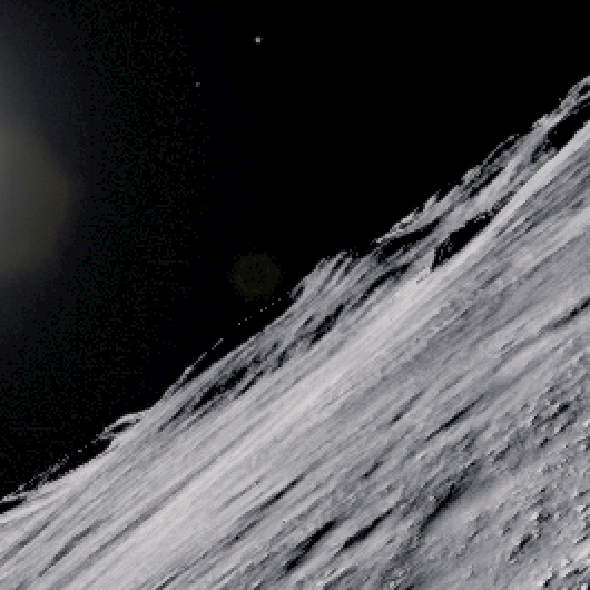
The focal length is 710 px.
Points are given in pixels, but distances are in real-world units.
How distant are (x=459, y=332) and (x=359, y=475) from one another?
20.4 ft

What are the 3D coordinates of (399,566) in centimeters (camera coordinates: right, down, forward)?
(89, 225, 578)

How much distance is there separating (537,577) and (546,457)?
5.77 feet

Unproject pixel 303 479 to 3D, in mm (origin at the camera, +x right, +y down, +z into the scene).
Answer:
(207, 2994, 11453)

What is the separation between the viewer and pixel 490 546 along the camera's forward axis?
198 inches

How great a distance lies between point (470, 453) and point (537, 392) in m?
1.07

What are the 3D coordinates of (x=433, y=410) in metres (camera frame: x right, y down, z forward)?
(2.01, 1.67, 9.96)

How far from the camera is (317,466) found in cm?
1174

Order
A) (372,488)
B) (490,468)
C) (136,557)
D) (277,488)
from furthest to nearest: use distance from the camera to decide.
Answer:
(136,557) → (277,488) → (372,488) → (490,468)

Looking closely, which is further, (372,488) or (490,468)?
(372,488)

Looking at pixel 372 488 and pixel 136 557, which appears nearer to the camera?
pixel 372 488

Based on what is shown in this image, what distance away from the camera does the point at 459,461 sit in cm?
719

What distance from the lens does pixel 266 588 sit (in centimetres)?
757

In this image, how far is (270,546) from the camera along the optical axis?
901 centimetres

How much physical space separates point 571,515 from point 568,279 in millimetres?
8376

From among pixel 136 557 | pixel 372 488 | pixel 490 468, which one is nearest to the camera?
pixel 490 468

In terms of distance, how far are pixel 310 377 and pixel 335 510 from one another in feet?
202

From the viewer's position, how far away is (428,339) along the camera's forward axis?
16894 millimetres

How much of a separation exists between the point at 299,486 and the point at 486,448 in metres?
4.79

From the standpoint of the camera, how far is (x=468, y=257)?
3298 centimetres

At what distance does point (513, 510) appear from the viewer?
5318 millimetres

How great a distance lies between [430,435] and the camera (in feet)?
29.0

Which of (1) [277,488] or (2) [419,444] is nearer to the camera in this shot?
(2) [419,444]
